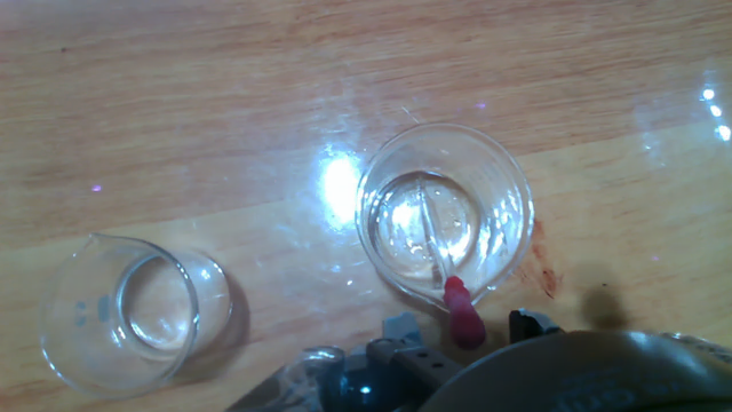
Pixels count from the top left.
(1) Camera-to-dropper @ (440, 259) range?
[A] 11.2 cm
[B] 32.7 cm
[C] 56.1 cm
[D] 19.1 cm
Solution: B
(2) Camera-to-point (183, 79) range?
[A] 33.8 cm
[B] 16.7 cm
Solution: A
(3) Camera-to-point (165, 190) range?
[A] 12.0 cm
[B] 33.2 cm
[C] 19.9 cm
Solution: B
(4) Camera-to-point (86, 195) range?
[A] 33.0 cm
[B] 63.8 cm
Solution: A
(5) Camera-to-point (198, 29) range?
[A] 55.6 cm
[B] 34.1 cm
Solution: B
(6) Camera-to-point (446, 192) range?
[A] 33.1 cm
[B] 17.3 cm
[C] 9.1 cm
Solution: A
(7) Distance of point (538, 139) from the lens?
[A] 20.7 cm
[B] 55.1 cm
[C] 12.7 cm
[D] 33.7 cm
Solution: D
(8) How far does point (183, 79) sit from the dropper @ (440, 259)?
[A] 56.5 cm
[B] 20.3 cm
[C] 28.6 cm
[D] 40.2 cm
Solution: B
